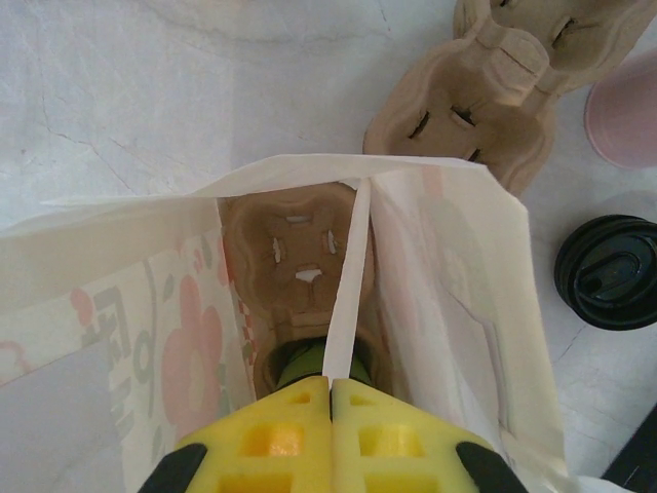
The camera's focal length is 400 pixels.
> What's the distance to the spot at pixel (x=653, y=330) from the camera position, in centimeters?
36.4
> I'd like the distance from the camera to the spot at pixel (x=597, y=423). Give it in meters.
0.375
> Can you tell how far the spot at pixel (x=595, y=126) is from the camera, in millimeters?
325
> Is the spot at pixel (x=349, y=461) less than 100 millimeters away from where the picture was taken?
yes
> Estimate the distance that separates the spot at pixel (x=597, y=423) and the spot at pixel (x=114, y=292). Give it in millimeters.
432
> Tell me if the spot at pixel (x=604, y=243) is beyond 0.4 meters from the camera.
no
